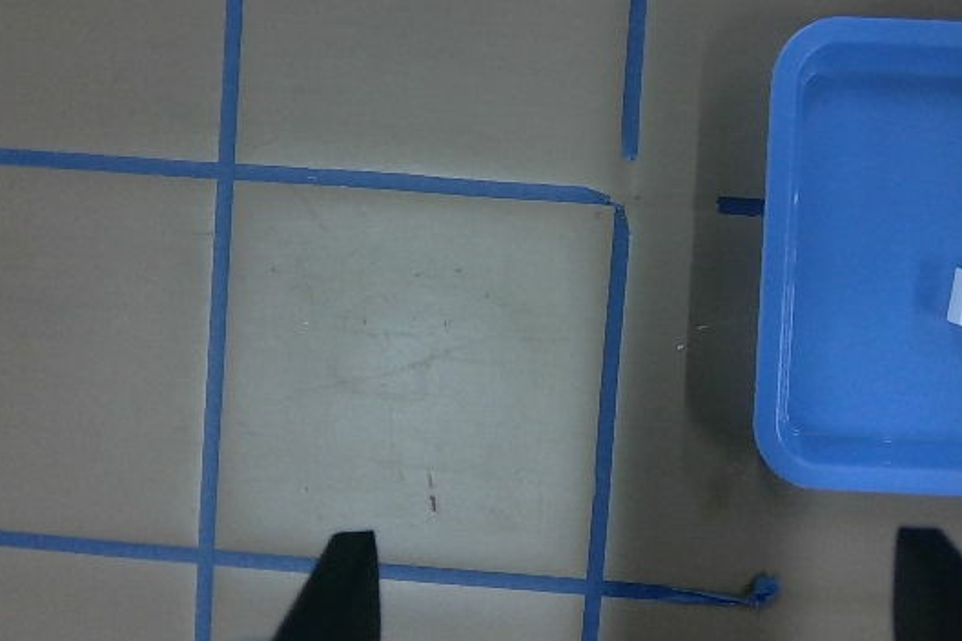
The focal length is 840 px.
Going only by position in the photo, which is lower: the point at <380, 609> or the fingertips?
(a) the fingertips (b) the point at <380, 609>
b
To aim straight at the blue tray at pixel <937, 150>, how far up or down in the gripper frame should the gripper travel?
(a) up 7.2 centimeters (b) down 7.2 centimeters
a
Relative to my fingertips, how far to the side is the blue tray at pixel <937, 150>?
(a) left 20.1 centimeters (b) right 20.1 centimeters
b
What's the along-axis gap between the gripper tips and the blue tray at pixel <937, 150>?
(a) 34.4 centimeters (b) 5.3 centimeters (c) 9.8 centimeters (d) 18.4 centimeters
a
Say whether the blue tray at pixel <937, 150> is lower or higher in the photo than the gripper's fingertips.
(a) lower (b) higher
b
